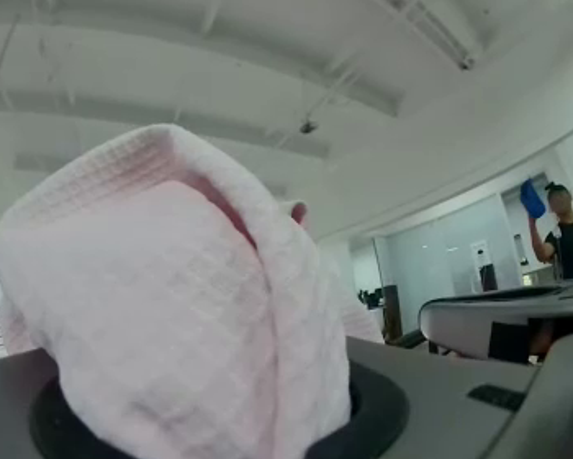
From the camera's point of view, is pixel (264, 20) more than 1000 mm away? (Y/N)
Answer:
Y
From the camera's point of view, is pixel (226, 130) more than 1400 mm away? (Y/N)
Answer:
Y
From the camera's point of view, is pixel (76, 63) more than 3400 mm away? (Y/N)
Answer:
N
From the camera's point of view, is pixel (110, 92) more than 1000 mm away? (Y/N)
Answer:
Y
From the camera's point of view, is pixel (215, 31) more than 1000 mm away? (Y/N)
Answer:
Y
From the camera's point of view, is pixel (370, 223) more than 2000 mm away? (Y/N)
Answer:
Y
